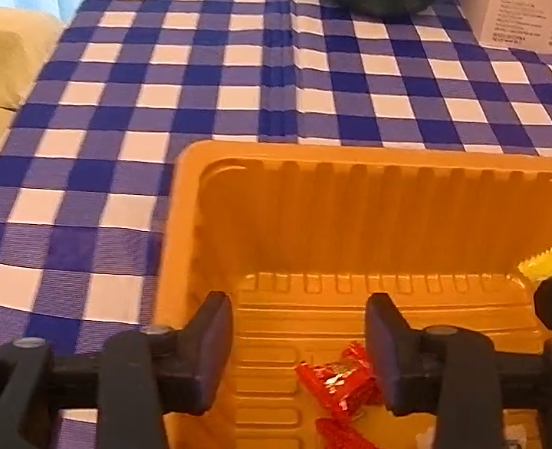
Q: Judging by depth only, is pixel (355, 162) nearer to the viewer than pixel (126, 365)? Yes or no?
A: no
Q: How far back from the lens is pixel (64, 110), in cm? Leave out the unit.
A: 37.2
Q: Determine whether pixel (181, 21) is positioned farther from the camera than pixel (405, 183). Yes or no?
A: yes
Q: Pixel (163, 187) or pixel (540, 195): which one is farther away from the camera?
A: pixel (163, 187)
